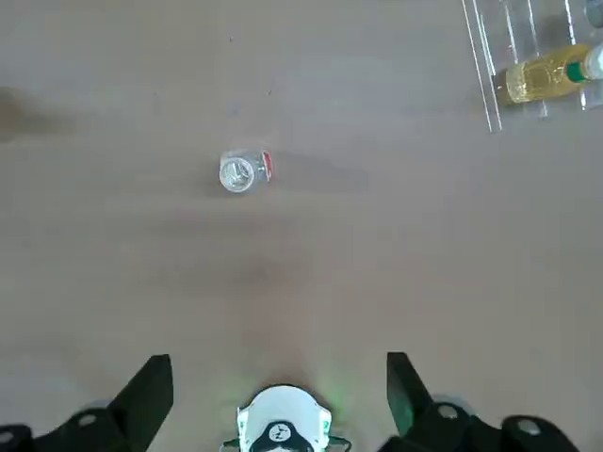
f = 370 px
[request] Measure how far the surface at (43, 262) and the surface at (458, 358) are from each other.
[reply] 31.9 inches
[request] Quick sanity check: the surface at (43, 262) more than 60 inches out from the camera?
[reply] no
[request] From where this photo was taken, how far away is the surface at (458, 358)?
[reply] 28.1 inches
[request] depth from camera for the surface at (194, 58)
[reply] 23.3 inches
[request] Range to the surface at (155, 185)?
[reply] 25.1 inches
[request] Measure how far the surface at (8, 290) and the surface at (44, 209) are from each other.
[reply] 7.0 inches
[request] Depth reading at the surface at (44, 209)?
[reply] 25.4 inches
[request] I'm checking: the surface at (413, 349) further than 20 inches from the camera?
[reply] yes
